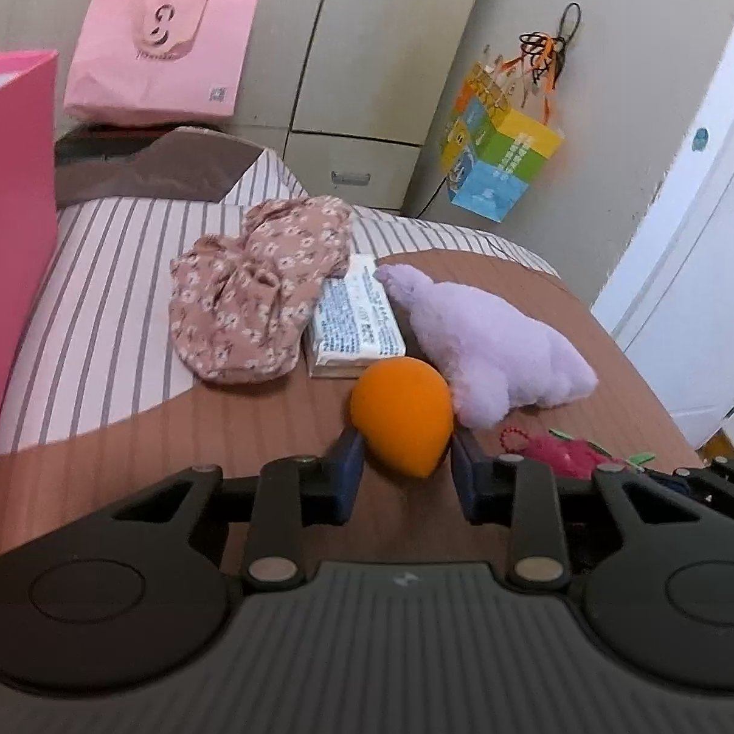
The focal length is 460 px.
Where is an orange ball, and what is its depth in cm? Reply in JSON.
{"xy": [399, 399], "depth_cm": 14.6}
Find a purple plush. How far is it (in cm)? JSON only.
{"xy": [500, 361], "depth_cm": 18.1}
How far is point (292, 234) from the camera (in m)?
0.175
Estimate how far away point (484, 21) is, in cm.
85.6
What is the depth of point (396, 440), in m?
0.143
